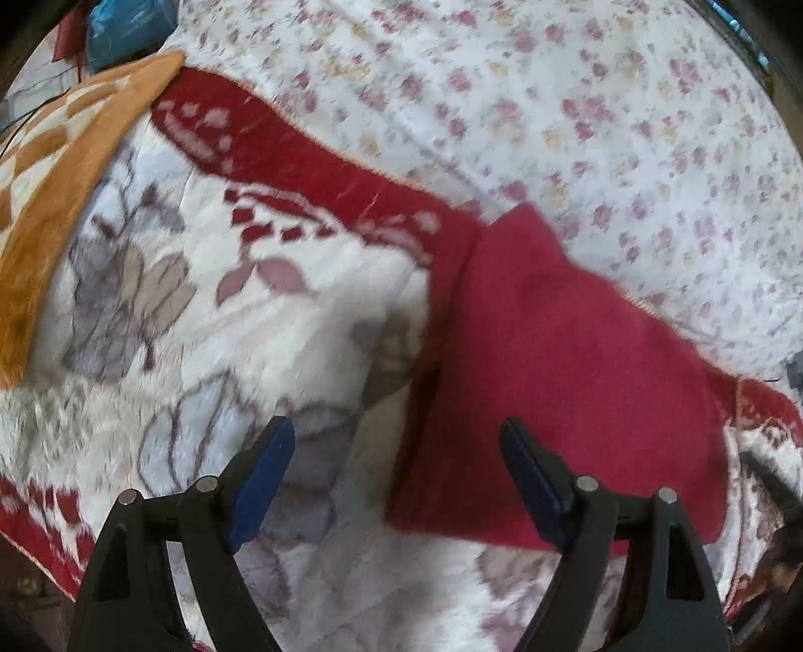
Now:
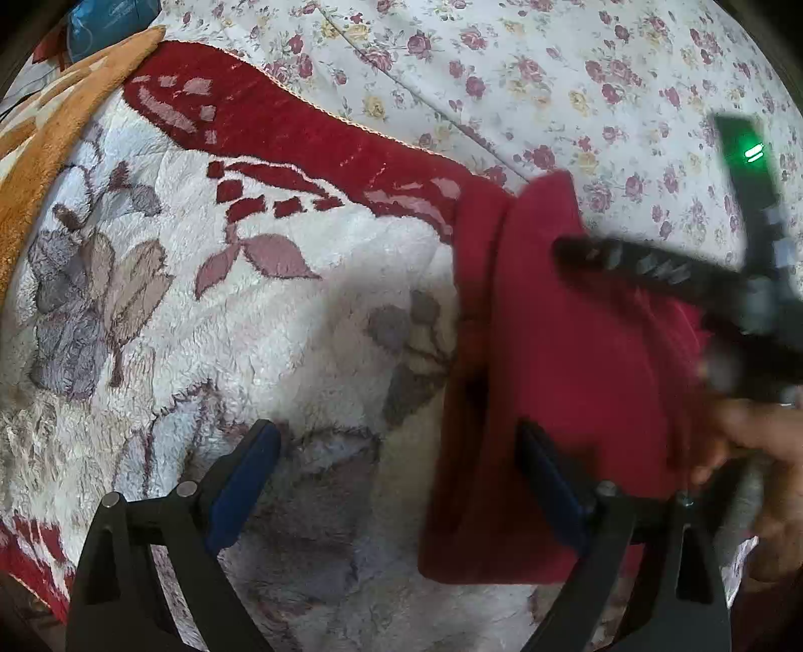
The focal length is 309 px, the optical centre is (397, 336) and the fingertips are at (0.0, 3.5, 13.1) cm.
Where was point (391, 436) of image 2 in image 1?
[367, 414]
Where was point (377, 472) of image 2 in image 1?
[354, 440]
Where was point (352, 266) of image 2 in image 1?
[343, 286]
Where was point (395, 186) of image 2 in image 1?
[382, 219]
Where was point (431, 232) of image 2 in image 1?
[409, 260]
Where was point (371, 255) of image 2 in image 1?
[358, 278]
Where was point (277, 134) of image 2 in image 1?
[284, 167]
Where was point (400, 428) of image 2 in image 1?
[374, 408]
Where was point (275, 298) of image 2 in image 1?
[281, 309]
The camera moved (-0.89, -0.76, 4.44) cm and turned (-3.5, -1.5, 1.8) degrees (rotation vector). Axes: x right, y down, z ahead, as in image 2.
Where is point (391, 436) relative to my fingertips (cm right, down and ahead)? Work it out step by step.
In image 1: (367, 414)
Lens distortion: small
Without the rotation = (367, 414) rotated by (3.5, 1.5, -1.8) degrees = (378, 395)
Shift in y = 395 - 436 = -41 px
Pixels from centre = 395 - 336 = 59 px
Depth = (focal length * move down - pixels from centre * move ahead) / shift = (309 * (-0.76) - 59 * 4.44) / (-41) = (-234.84 - 261.96) / (-41) = -496.8 / (-41) = 12.1 cm
Right of the camera: about -0.2 cm
Down from the camera: about 4.1 cm
From the fingertips = (right, down, depth) - fingertips = (-0.2, 4.1, 12.1) - (0.0, 3.5, 13.1) = (-0.2, 0.6, -1.0) cm
If I closed now, would that point be between the fingertips? yes
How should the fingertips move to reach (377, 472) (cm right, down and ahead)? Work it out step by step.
In image 1: (354, 440)
Lens distortion: small
Without the rotation = (354, 440) rotated by (3.5, 1.5, -1.8) degrees = (366, 420)
Shift in y = 420 - 472 = -52 px
Pixels from centre = 420 - 336 = 84 px
Depth = (focal length * move down - pixels from centre * move ahead) / shift = (309 * (-0.76) - 84 * 4.44) / (-52) = (-234.84 - 372.96) / (-52) = -607.8 / (-52) = 11.7 cm
Right of the camera: about -0.8 cm
Down from the camera: about 5.5 cm
From the fingertips = (right, down, depth) - fingertips = (-0.8, 5.5, 11.7) - (0.0, 3.5, 13.1) = (-0.8, 2.0, -1.4) cm
If I closed now, would that point be between the fingertips? maybe
